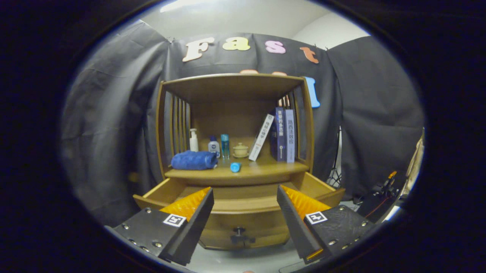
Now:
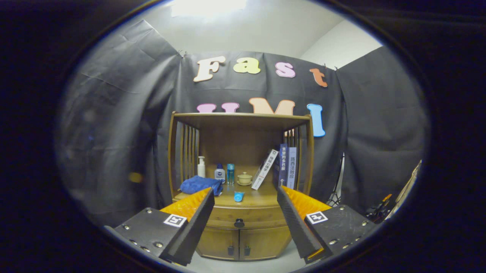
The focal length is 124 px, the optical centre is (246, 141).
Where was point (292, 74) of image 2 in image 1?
[282, 50]
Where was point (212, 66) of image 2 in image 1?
[201, 47]
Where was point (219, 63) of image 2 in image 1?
[208, 44]
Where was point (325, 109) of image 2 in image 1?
[318, 82]
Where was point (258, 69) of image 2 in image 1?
[248, 47]
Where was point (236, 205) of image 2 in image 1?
[234, 176]
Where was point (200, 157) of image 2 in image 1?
[192, 130]
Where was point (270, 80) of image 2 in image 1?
[260, 55]
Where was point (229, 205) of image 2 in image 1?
[226, 177]
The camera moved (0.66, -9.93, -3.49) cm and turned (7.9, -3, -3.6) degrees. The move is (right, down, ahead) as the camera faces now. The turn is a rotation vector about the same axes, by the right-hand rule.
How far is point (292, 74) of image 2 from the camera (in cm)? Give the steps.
In image 1: (282, 50)
Lens distortion: too large to triangulate
Estimated depth ≈ 93.8 cm
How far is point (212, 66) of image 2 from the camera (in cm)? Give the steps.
In image 1: (201, 47)
Lens distortion: too large to triangulate
Estimated depth ≈ 91.4 cm
